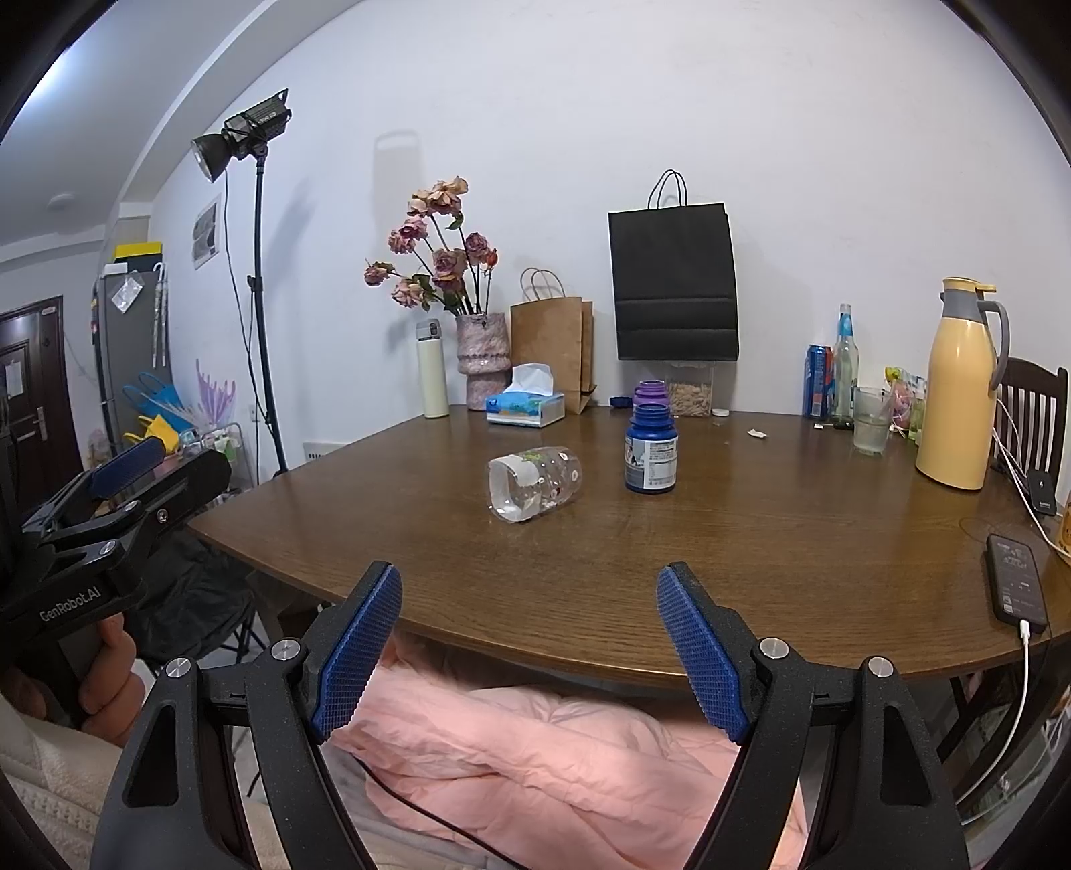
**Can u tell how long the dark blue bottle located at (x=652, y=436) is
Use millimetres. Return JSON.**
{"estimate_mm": 102}

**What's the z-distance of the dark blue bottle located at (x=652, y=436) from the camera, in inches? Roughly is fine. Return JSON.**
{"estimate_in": 18}

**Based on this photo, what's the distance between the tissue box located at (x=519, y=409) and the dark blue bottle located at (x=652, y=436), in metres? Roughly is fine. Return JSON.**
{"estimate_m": 0.40}

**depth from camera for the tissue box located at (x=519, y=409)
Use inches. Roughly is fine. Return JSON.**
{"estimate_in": 32}

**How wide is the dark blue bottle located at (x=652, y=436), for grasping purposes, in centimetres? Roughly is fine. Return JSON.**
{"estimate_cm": 6}

